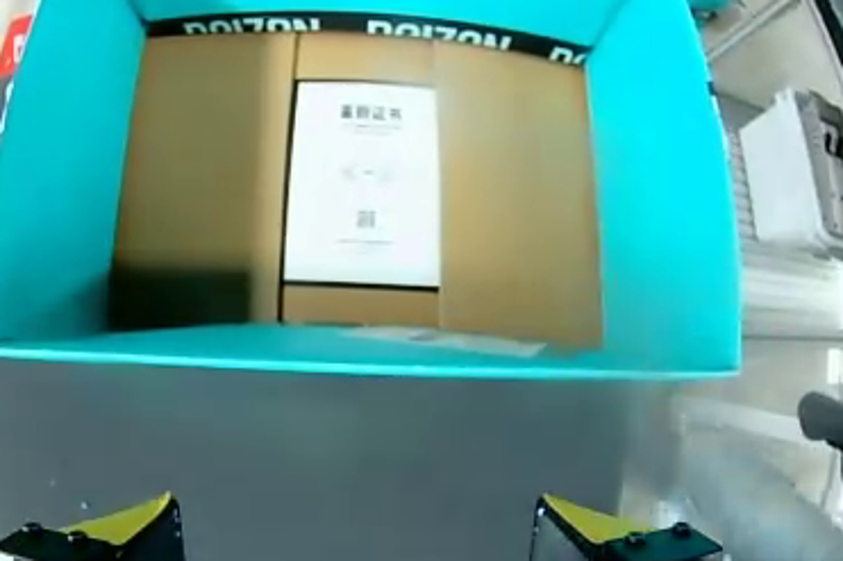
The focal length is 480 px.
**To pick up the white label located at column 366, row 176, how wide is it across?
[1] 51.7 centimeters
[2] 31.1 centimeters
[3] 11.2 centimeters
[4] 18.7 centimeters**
[3] 11.2 centimeters

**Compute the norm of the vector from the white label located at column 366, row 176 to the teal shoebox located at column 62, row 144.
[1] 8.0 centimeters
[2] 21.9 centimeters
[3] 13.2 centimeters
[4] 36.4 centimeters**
[2] 21.9 centimeters

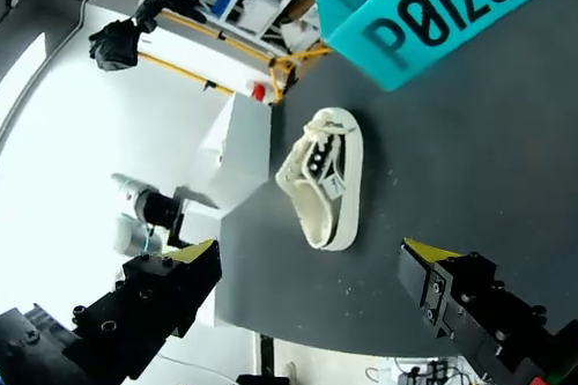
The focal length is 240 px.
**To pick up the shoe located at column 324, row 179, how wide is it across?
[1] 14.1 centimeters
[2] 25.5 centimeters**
[1] 14.1 centimeters

